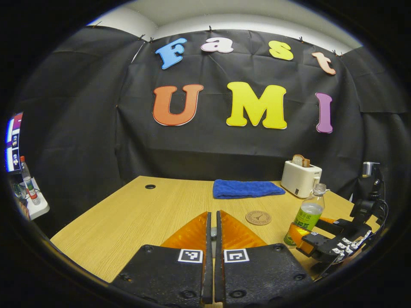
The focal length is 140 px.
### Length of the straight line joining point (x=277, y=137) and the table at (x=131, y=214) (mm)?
approx. 755 millimeters

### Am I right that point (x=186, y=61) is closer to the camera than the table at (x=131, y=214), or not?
no

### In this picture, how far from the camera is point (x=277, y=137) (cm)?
approx. 64.3 centimeters

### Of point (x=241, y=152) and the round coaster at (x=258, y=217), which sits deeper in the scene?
point (x=241, y=152)

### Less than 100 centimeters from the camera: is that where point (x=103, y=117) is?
yes

